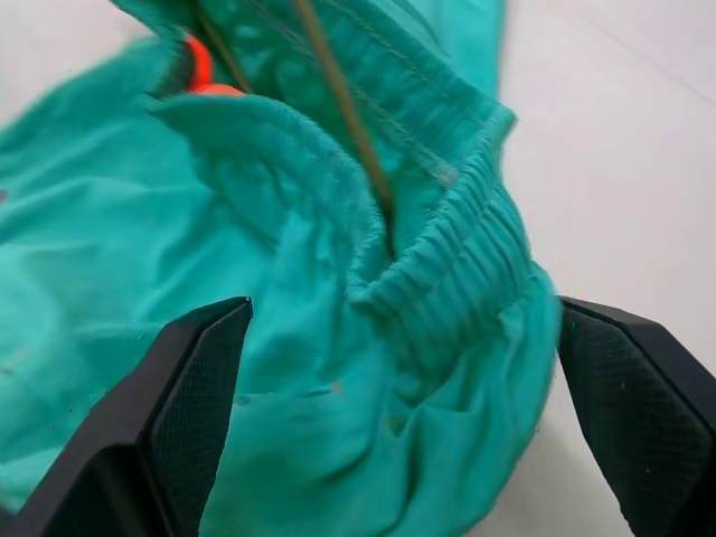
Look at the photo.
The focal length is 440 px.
What's the as-the-crow-flies distance from point 536,300 to point 615,405?
a. 2.4 cm b. 0.6 cm c. 0.3 cm d. 1.2 cm

a.

Please report the distance between the lens and point 536,300.
a. 17.4 cm b. 4.8 cm c. 9.1 cm

c.

Which is the far one, point 394,47 or point 615,405?
a. point 394,47 b. point 615,405

a.

Less than 3.9 cm from the camera: is that where point 625,417 is?
a. Yes b. No

b.

